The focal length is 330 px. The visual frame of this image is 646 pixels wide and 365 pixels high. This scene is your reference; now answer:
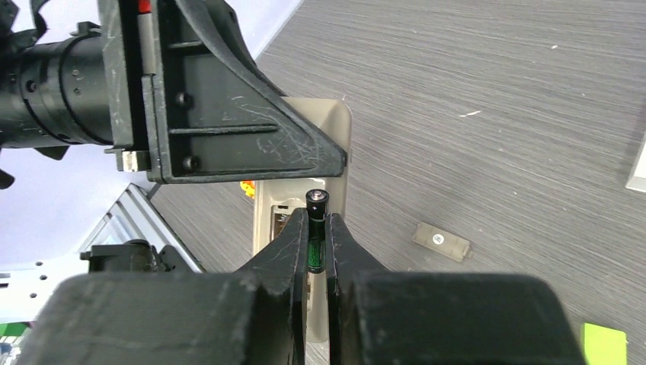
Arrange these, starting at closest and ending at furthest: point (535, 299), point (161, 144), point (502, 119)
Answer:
point (535, 299), point (161, 144), point (502, 119)

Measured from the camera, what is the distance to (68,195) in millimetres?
601

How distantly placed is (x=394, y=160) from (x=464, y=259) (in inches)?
5.82

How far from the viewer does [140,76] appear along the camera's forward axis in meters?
0.151

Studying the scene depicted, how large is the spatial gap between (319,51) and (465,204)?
0.373 meters

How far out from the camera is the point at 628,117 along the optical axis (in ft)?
1.065

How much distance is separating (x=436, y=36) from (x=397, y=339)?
1.719 feet

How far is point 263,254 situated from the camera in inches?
3.71

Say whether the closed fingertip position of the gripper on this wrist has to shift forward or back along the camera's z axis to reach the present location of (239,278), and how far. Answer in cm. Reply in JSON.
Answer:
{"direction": "back", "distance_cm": 11.5}

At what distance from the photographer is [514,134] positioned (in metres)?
0.367

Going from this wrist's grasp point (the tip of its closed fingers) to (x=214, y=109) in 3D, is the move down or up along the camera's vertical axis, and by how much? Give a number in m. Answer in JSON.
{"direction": "up", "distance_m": 0.052}

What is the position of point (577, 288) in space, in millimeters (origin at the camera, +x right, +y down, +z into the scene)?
(223, 93, 288)

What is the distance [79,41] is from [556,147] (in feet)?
1.344

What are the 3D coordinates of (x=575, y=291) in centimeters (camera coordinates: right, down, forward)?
(22.1, 9.5, 28.8)

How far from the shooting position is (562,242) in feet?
1.005

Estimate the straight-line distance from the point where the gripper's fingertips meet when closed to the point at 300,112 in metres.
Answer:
0.053

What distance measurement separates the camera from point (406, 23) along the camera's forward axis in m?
0.512

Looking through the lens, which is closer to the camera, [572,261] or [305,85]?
[572,261]

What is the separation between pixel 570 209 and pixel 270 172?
0.309 meters

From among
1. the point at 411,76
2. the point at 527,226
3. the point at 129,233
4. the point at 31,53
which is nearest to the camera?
the point at 31,53

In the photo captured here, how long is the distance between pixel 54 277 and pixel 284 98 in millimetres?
341

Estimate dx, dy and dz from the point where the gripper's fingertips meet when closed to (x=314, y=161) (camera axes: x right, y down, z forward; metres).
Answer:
(-0.002, -0.027, 0.004)

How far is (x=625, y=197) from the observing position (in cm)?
29.9

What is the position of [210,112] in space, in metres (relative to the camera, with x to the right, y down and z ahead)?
(-0.054, -0.034, 0.155)

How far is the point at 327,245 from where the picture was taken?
0.108 m

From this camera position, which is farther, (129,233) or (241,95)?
(129,233)

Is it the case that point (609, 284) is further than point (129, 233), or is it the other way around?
point (129, 233)
